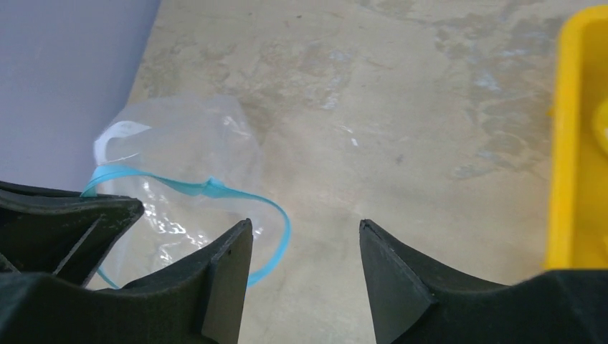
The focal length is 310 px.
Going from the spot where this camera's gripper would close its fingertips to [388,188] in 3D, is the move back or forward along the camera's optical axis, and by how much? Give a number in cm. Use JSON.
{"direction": "forward", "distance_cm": 16.9}

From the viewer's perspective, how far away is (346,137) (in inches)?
13.65

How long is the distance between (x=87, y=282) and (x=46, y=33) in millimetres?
443

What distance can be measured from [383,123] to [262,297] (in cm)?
23.8

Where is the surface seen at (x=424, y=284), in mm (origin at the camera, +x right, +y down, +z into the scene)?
(27, 26, 74)

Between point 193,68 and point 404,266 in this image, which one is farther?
point 193,68

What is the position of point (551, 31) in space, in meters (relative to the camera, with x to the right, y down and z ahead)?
(0.219, -0.131, 0.278)

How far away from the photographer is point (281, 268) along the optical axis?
355mm

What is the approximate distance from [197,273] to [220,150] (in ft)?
1.141

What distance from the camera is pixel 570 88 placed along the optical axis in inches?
8.44

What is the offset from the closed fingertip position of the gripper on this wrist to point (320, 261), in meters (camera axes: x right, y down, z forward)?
(0.014, 0.066, 0.188)

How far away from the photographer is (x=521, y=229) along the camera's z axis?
26.3 centimetres

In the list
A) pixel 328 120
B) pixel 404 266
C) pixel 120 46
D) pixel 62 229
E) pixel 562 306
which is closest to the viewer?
pixel 562 306

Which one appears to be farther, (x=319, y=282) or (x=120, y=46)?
(x=120, y=46)

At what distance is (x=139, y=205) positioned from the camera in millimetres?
211

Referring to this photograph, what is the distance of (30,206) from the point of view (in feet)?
0.450

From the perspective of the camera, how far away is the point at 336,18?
14.86 inches

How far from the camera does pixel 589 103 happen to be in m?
0.253

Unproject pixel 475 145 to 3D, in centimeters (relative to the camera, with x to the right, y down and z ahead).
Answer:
(15.5, -2.9, 29.0)

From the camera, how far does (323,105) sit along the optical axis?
366 mm

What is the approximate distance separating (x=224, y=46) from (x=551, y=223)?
1.435ft

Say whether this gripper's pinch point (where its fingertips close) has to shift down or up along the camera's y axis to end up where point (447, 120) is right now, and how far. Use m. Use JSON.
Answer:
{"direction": "up", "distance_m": 0.081}

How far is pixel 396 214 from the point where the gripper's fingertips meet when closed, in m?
0.185

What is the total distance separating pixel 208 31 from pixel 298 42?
168 mm

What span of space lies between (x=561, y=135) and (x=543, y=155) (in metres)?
0.060

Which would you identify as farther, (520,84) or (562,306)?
(520,84)

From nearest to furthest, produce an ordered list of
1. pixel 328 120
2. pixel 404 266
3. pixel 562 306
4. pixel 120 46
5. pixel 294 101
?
1. pixel 562 306
2. pixel 404 266
3. pixel 328 120
4. pixel 294 101
5. pixel 120 46
